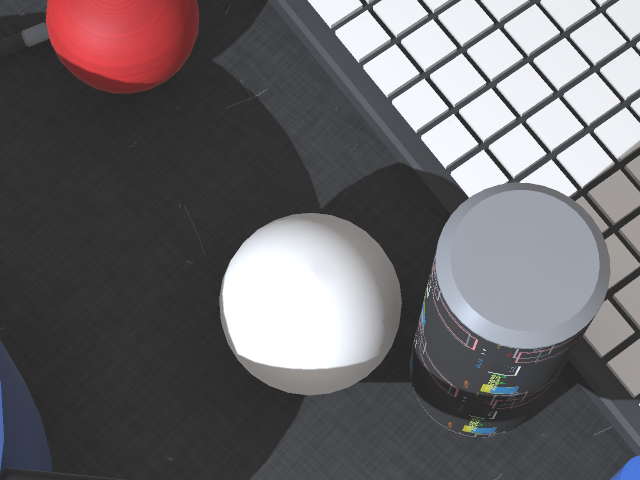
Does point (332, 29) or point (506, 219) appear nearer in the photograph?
point (506, 219)

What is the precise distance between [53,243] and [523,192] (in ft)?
0.71

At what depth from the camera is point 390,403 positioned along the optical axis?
57.6 centimetres

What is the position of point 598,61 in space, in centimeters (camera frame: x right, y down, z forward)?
(11.2, -7.2, 60.7)

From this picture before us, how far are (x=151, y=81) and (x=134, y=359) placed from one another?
0.11m

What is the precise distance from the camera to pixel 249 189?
1.986ft

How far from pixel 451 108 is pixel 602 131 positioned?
6.0cm

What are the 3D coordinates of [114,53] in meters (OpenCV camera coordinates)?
(-0.078, -0.071, 0.575)

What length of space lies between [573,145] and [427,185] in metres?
0.06

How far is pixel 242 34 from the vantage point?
2.061ft

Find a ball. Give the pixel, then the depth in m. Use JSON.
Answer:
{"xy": [310, 304], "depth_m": 0.521}

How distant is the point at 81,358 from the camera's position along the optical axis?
1.908 ft

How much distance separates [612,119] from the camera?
0.60 meters

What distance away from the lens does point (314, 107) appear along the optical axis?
61.7 centimetres

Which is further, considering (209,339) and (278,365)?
(209,339)

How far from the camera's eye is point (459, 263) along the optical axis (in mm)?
454

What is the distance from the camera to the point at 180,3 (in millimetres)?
582
